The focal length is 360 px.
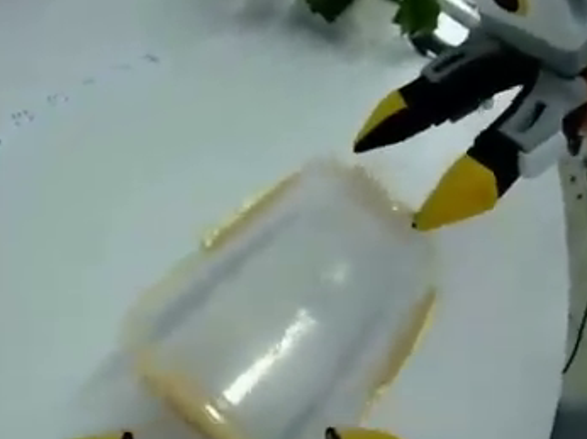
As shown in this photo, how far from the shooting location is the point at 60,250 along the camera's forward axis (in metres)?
0.211

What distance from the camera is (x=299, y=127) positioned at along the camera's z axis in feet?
1.238

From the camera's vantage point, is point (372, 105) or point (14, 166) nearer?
point (14, 166)

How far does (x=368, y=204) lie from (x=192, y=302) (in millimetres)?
193

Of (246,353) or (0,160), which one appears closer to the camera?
(246,353)

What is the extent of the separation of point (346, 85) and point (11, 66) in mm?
446

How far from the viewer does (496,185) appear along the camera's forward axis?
16.5 centimetres

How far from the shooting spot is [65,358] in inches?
6.73

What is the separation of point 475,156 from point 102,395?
0.800 ft

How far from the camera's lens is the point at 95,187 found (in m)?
0.251

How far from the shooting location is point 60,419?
0.148 meters

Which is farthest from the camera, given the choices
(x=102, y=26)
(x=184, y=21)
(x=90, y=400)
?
(x=184, y=21)

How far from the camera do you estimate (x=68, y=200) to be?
236 millimetres

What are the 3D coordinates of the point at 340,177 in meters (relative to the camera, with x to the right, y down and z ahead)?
(0.046, -0.042, 0.349)

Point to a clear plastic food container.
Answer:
[282,316]

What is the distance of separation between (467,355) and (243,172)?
0.834 ft

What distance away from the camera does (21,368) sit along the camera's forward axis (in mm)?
155

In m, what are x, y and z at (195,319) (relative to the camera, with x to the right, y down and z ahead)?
(-0.062, 0.064, 0.217)
